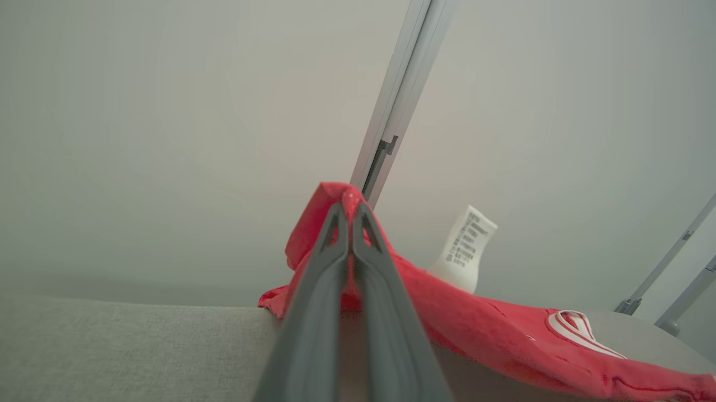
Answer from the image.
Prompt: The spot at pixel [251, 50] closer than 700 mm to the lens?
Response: yes

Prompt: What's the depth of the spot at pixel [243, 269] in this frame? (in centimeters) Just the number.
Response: 50.3

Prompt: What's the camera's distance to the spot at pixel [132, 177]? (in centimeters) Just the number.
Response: 39.4

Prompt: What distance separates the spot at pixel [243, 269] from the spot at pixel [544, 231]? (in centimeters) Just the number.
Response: 67.2

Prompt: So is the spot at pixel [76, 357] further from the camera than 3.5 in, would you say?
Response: yes

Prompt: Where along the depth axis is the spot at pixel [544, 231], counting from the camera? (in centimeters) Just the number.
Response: 63.9

